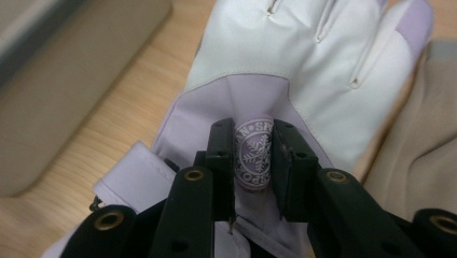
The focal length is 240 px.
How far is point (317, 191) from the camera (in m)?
0.068
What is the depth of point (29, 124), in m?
0.166
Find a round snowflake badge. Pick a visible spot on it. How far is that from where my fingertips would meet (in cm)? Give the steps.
Where the fingertips would meet: at (246, 142), depth ≈ 11.2 cm
Round snowflake badge: at (253, 154), depth ≈ 9.7 cm
Forward = object depth - fingertip depth = 9.7 - 11.2 = -1.5 cm
Right of the fingertips ≈ 0.2 cm
Down from the fingertips ≈ 0.4 cm
Distance = √(forward² + right² + down²) = √((-1.5)² + 0.2² + 0.4²) = 1.6 cm
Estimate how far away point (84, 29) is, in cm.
17.0
